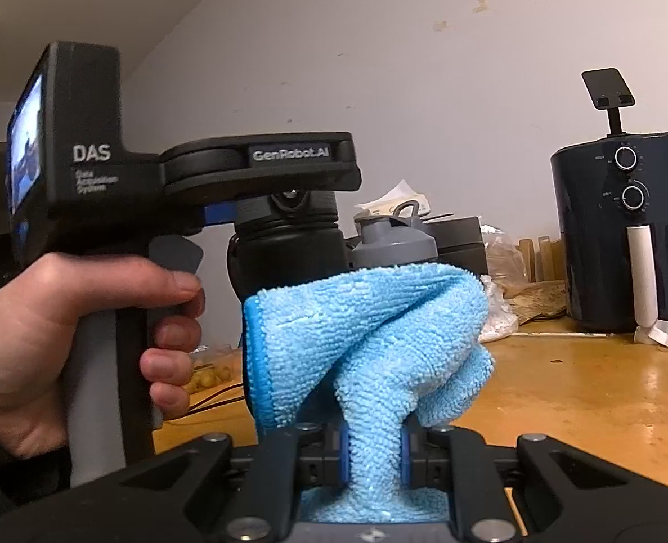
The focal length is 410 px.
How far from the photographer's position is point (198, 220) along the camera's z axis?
20.6 centimetres

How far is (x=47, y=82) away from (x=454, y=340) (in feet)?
0.54

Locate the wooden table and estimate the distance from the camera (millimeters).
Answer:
(626, 406), 297 millimeters

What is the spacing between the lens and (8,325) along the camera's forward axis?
0.398ft

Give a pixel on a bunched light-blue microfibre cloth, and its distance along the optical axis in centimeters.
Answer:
[372,333], 11.2 centimeters

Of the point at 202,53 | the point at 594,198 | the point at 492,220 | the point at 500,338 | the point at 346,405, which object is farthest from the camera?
the point at 202,53

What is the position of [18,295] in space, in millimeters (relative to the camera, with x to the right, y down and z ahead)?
(-118, 6, 123)

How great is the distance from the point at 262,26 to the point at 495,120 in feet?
3.48

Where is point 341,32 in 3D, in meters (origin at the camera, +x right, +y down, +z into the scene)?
(0.011, -0.820, 1.266)

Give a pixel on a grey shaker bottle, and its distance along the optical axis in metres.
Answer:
(395, 243), 0.430 metres

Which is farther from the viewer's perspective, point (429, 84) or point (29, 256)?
point (429, 84)

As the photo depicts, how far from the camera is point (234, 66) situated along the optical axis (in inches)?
63.64

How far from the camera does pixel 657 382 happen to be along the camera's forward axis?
32.0cm

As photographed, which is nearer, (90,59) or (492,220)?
(90,59)

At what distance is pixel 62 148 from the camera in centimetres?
11.9

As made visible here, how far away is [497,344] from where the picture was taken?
612 mm

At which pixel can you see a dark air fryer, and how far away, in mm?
(637,232), 431 mm

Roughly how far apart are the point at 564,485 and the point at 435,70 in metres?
1.23

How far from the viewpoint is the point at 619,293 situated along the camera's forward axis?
501 mm

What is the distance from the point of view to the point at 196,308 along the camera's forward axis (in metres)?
0.20

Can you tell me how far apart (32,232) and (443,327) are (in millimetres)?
155
